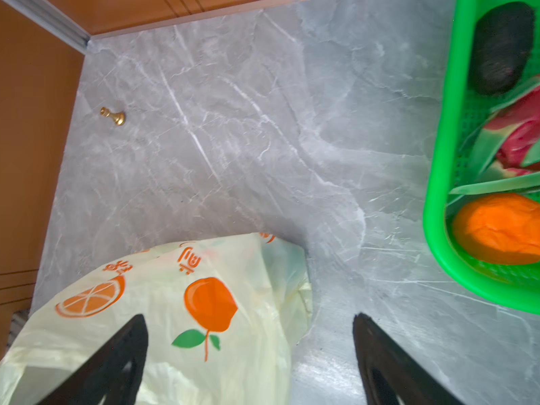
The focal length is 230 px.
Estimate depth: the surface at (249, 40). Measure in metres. around 0.42 metres
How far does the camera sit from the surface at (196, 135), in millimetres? around 436 millimetres
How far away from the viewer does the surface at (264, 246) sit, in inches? around 11 inches
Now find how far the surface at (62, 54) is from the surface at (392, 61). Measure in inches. around 32 inches
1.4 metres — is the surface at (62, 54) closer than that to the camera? yes
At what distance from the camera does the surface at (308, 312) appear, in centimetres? around 34 centimetres
